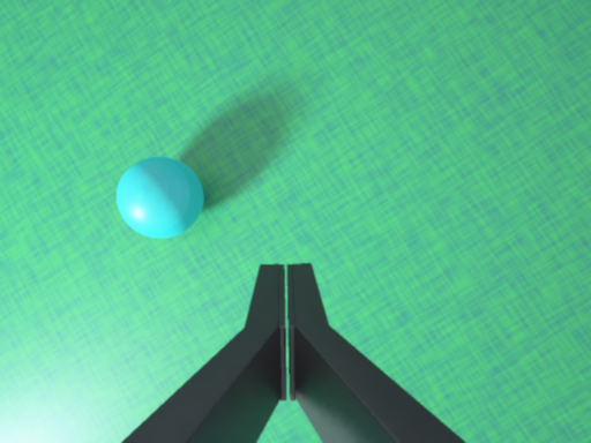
direct distance point <473, 50>–the ball at <159, 196>	29.0 centimeters.
depth reading for point <353, 12>	33.3 centimeters.
viewer distance to the ball at <159, 196>	27.4 centimeters.
point <127, 102> z-depth	34.8 centimeters.
estimated depth of point <346, 73>	33.1 centimeters.
